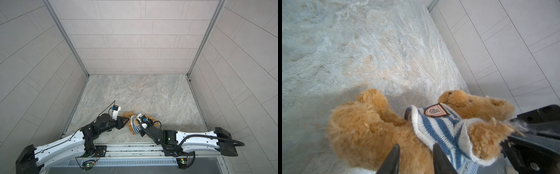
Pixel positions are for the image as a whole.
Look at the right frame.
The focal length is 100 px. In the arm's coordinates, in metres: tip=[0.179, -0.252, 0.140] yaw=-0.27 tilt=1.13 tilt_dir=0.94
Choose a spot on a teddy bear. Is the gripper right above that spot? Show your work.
Teddy bear: pixel (366, 129)
Spot straight below the gripper: (403, 149)
Gap right in the picture ~ -0.039 m
Gap up in the picture ~ 0.019 m
Picture right, in the arm's axes = (cos(yaw), sin(yaw)) = (cos(-0.27), sin(-0.27)) = (0.964, -0.267)
Picture up, in the arm's axes = (-sin(yaw), cos(yaw)) = (0.267, 0.964)
Move = gap right * picture right + gap up * picture up = -0.039 * (0.964, -0.267) + 0.019 * (0.267, 0.964) = (-0.033, 0.029) m
New position = tip + move = (0.179, -0.252) + (-0.033, 0.029) = (0.146, -0.223) m
Length of the move = sqrt((-0.033)**2 + 0.029**2) = 0.044 m
Lined up (within 0.02 m)? 0.044 >= 0.02, so no
